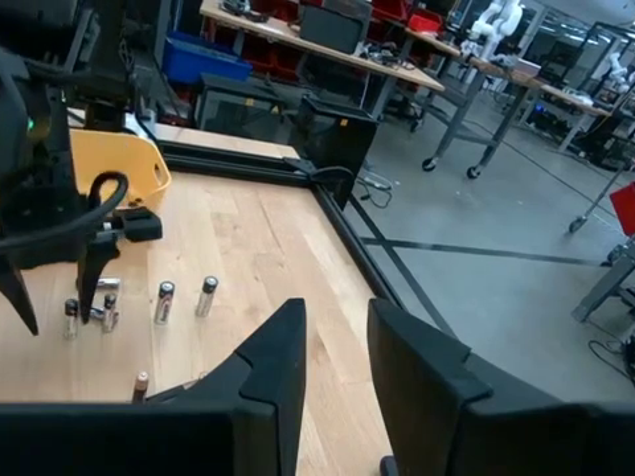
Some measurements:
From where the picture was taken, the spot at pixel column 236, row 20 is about 2.685 m away.
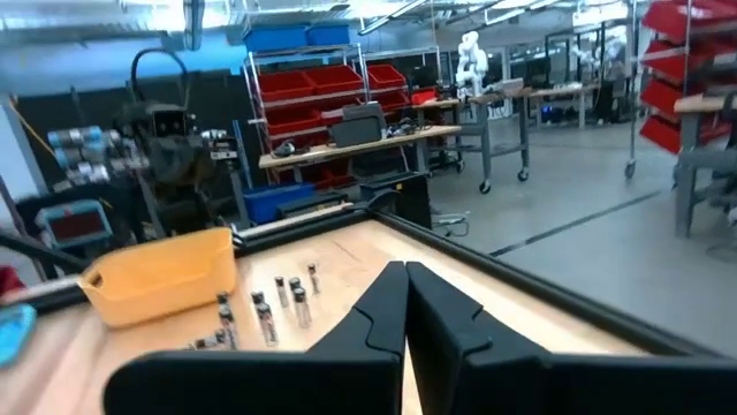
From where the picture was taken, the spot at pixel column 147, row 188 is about 0.600 m away.
